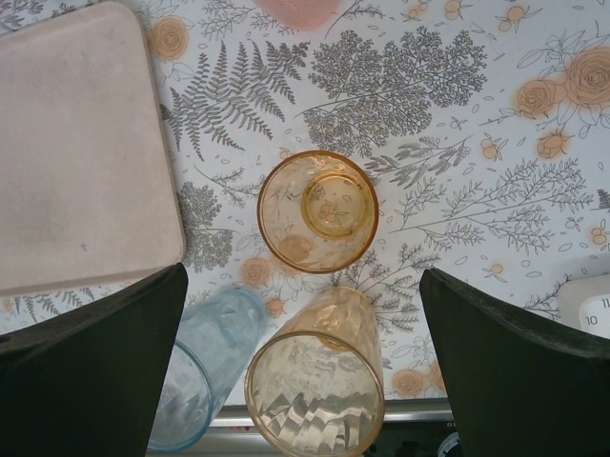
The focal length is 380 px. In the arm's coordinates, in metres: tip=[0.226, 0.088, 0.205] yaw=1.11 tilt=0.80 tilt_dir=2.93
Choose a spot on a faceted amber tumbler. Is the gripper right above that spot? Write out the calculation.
Faceted amber tumbler: pixel (315, 386)
Going straight down, the gripper lands at: (357, 228)
Error right in the image: about -0.016 m
Error up in the image: about -0.097 m
Image right, in the arm's axes = (cos(yaw), sin(yaw)) = (cos(1.11), sin(1.11)) = (0.445, 0.896)
Image up, in the arm's axes = (-sin(yaw), cos(yaw)) = (-0.896, 0.445)
Move = error right * image right + error up * image up = -0.016 * (0.445, 0.896) + (-0.097) * (-0.896, 0.445) = (0.080, -0.058) m
Goal = tip + move = (0.226, 0.088) + (0.080, -0.058) = (0.306, 0.030) m
Distance to move = sqrt(0.080^2 + (-0.058)^2) = 0.099 m
Lined up (within 0.02 m)? 0.099 >= 0.02, so no
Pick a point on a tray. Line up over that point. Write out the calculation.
Tray: pixel (76, 143)
Going straight down, the gripper lands at: (357, 228)
Error right in the image: about -0.294 m
Error up in the image: about 0.082 m
Image right, in the arm's axes = (cos(yaw), sin(yaw)) = (cos(1.11), sin(1.11)) = (0.445, 0.896)
Image up, in the arm's axes = (-sin(yaw), cos(yaw)) = (-0.896, 0.445)
Move = error right * image right + error up * image up = -0.294 * (0.445, 0.896) + 0.082 * (-0.896, 0.445) = (-0.204, -0.227) m
Goal = tip + move = (0.226, 0.088) + (-0.204, -0.227) = (0.022, -0.139) m
Distance to move = sqrt((-0.204)^2 + (-0.227)^2) = 0.305 m
Lined up already (within 0.02 m)? 0.305 >= 0.02, so no
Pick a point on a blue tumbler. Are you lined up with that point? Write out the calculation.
Blue tumbler: pixel (200, 381)
Going straight down, the gripper lands at: (357, 228)
Error right in the image: about -0.083 m
Error up in the image: about -0.086 m
Image right, in the arm's axes = (cos(yaw), sin(yaw)) = (cos(1.11), sin(1.11)) = (0.445, 0.896)
Image up, in the arm's axes = (-sin(yaw), cos(yaw)) = (-0.896, 0.445)
Move = error right * image right + error up * image up = -0.083 * (0.445, 0.896) + (-0.086) * (-0.896, 0.445) = (0.040, -0.113) m
Goal = tip + move = (0.226, 0.088) + (0.040, -0.113) = (0.266, -0.025) m
Distance to move = sqrt(0.040^2 + (-0.113)^2) = 0.120 m
Lined up (within 0.02 m)? 0.120 >= 0.02, so no
